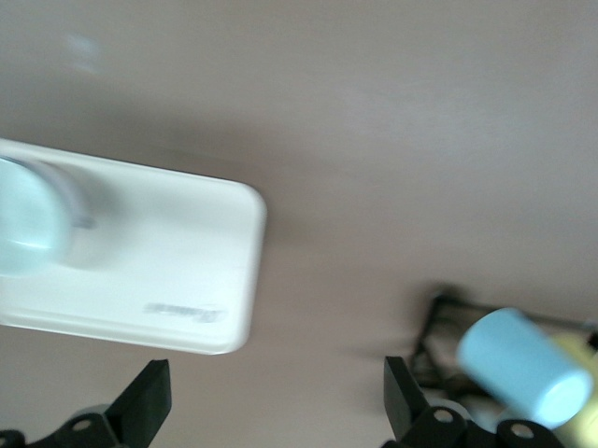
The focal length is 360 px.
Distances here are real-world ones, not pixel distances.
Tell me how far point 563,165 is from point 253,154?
35.0 cm

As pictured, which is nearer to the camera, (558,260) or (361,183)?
(361,183)

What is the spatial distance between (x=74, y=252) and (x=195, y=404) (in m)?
0.255

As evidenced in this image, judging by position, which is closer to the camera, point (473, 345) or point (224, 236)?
point (473, 345)

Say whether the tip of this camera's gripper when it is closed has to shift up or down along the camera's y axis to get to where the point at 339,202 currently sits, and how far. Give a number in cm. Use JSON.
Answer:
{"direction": "up", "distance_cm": 9.2}

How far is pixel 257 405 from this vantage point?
1.624 ft

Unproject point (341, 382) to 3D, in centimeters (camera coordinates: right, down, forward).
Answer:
(5.3, 20.8, 48.7)

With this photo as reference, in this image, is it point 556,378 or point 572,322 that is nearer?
point 556,378

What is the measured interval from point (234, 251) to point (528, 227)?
0.349m

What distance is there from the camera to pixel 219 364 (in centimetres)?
47.3

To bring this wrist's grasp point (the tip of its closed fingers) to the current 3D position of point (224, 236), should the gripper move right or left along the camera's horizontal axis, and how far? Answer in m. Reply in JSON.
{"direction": "left", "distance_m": 0.079}

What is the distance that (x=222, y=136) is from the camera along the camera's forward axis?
0.386 metres

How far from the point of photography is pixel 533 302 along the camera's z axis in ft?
1.505

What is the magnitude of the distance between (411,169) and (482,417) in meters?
0.309

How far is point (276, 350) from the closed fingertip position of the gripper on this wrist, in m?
0.321

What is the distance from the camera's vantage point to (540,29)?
36.4 cm

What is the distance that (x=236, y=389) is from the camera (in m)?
0.486

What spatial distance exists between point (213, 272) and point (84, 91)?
23.4 cm

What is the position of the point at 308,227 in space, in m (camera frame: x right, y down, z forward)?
(0.008, -0.001, 0.420)

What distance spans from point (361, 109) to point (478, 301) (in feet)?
0.925

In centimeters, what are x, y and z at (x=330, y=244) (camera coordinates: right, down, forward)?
(3.3, 1.9, 42.7)

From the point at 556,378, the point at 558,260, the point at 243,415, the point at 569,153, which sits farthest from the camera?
the point at 243,415

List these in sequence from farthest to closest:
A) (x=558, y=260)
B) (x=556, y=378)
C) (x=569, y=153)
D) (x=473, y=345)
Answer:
(x=558, y=260) → (x=569, y=153) → (x=473, y=345) → (x=556, y=378)

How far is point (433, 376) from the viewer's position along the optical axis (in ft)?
1.587

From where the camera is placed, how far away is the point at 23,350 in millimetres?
458

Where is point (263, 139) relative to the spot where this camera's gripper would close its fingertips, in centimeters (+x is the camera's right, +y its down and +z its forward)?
(-3.1, -15.7, 22.5)

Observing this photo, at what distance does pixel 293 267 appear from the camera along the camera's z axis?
0.435 m
